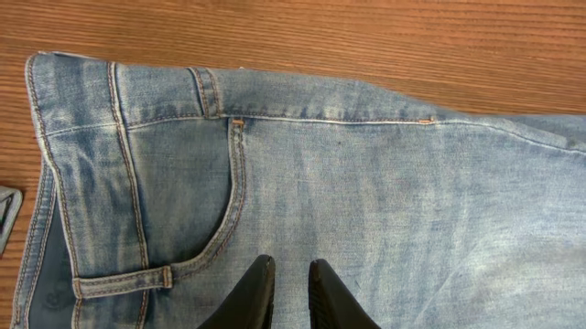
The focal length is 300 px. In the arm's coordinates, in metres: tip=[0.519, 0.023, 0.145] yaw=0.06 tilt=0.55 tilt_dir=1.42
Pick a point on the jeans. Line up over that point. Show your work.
Jeans: pixel (216, 167)
Going straight down, the gripper lands at: (270, 223)
Gap right in the image ≈ -0.043 m
Gap up in the image ≈ 0.043 m
Image right, in the arm's axes = (cos(yaw), sin(yaw)) = (cos(0.06), sin(0.06)) = (0.998, 0.060)
Image up, in the arm's axes = (-sin(yaw), cos(yaw)) = (-0.060, 0.998)
Move = gap right × image right + gap up × image up = -0.043 × (0.998, 0.060) + 0.043 × (-0.060, 0.998) = (-0.045, 0.040) m
Goal = tip + move = (0.519, 0.023) + (-0.045, 0.040) = (0.474, 0.063) m
Length of the move = √((-0.045)² + 0.040²) = 0.060 m
Lined up before the move (within 0.02 m)? 0.060 ≥ 0.02, so no
